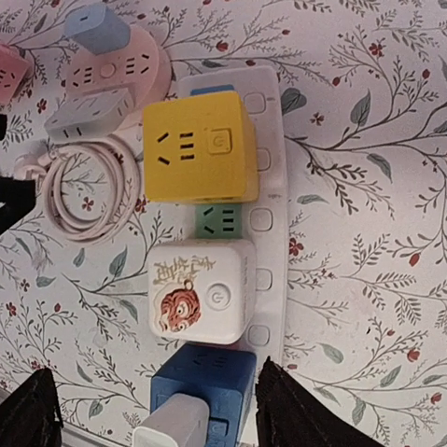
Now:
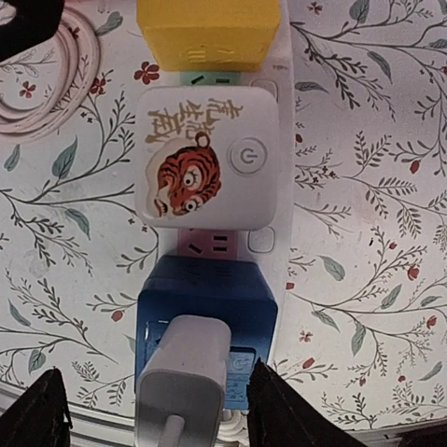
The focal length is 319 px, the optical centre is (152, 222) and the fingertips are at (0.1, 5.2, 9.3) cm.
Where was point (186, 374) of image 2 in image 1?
[157, 434]
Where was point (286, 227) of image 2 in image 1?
[278, 326]
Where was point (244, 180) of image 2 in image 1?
[215, 313]
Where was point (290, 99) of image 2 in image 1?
[284, 222]
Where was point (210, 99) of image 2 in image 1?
[193, 256]
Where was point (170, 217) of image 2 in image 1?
[169, 333]
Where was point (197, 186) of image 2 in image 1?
[185, 314]
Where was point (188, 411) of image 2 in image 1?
out of view
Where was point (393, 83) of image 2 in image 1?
[393, 182]
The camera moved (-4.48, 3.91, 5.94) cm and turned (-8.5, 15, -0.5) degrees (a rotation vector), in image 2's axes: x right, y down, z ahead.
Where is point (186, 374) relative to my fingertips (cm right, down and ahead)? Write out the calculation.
Match in image 1: (157, 434)
Lens distortion: large, but it has little effect on this depth
Without the rotation = (157, 434) rotated by (8.5, -15, 0.5) degrees = (73, 376)
Shift in x = 73 - 186 = -113 px
Pixels from centre = 73 - 152 = -79 px
Depth = (focal length * move right - pixels from centre * move ahead) / shift = (319 * (-4.48) - (-79) * 5.94) / (-113) = (-1429.12 - (-469.26)) / (-113) = -959.86 / (-113) = 8.5 cm
Right of the camera ~ 1.0 cm
Down from the camera ~ 4.4 cm
Offset = (right, down, depth) - fingertips = (1.0, 4.4, 8.5) - (0.1, 5.2, 9.3) = (0.9, -0.8, -0.8) cm
Between the fingers? maybe
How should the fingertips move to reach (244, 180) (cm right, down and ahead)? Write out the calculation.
Match in image 1: (215, 313)
Lens distortion: small
Without the rotation = (215, 313) rotated by (8.5, -15, 0.5) degrees = (129, 262)
Shift in x = 129 - 244 = -115 px
Pixels from centre = 129 - 152 = -23 px
Depth = (focal length * move right - pixels from centre * move ahead) / shift = (319 * (-4.48) - (-23) * 5.94) / (-115) = (-1429.12 - (-136.62)) / (-115) = -1292.5 / (-115) = 11.2 cm
Right of the camera ~ 3.4 cm
Down from the camera ~ -1.5 cm
Offset = (right, down, depth) - fingertips = (3.4, -1.5, 11.2) - (0.1, 5.2, 9.3) = (3.3, -6.7, 1.9) cm
Between the fingers? no
